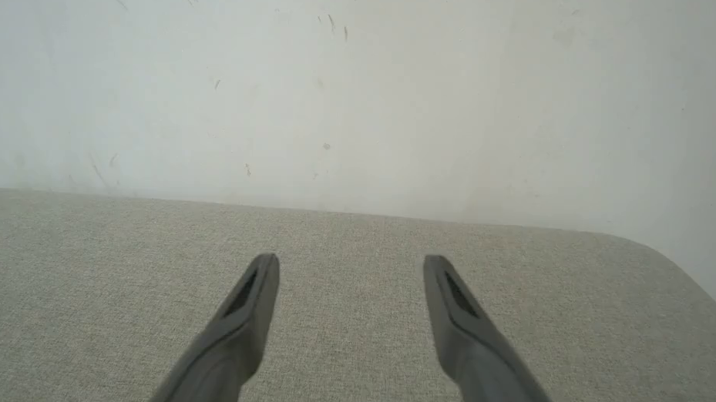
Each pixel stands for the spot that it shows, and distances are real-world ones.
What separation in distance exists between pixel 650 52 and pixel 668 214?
241 mm

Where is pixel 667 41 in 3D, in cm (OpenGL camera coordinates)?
(35.9, 18.6, -44.1)

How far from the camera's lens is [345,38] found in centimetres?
48.0

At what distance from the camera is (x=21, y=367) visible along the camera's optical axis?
0.238 meters

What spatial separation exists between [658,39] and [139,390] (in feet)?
2.012

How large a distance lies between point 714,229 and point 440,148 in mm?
426

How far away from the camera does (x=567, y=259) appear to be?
1.329 ft

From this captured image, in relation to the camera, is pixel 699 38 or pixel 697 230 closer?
pixel 699 38

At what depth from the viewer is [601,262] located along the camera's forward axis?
405 mm

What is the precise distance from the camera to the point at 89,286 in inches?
12.23

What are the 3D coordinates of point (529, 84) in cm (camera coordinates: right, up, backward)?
(21.4, 14.6, -48.2)

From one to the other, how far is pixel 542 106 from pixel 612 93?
3.27 inches

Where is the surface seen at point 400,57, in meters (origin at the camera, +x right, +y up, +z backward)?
(0.052, 0.180, -0.484)

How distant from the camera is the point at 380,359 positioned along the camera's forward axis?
10.36 inches

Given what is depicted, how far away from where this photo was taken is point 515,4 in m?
0.442

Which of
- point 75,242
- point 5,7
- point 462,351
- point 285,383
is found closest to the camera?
point 462,351

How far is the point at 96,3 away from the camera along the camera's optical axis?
490 millimetres

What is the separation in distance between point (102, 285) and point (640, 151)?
0.638m

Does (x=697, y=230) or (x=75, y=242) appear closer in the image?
(x=75, y=242)

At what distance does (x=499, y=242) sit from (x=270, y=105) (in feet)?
1.147

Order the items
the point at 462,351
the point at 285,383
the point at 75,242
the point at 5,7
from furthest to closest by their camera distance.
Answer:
the point at 5,7 → the point at 75,242 → the point at 285,383 → the point at 462,351

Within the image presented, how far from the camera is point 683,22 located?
430 millimetres

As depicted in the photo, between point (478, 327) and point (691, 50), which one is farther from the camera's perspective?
point (691, 50)
